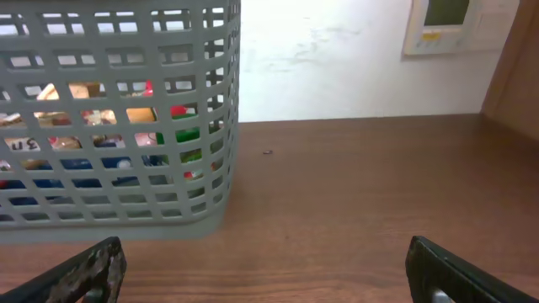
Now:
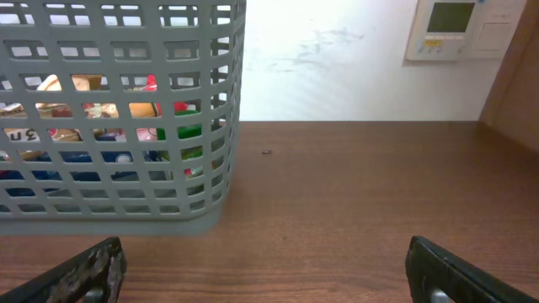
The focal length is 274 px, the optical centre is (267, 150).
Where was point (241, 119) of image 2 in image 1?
[240, 120]
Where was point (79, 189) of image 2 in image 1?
[81, 196]
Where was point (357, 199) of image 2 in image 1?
[359, 196]
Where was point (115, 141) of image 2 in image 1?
[115, 147]
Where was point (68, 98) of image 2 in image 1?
[66, 106]
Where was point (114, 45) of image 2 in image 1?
[109, 51]
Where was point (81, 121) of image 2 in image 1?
[79, 129]
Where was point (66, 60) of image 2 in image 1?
[63, 68]
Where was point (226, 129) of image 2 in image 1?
[224, 131]
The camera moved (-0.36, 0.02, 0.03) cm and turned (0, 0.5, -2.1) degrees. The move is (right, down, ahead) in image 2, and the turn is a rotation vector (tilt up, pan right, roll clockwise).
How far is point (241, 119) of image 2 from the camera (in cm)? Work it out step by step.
In image 1: (240, 120)
Lens distortion: small
Corrected for the turn = (240, 120) rotated by (0, -0.5, 2.1) degrees = (239, 119)
Parallax in x = 239 - 241 = -2 px, too small to triangulate
Depth by eye ≈ 62.2 cm
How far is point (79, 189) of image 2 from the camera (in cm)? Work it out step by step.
In image 1: (81, 196)
Lens distortion: small
Corrected for the turn = (81, 196) rotated by (0, -0.5, 2.1) degrees = (76, 189)
Parallax in x = 76 - 79 = -3 px, too small to triangulate
Depth by eye ≈ 26.7 cm
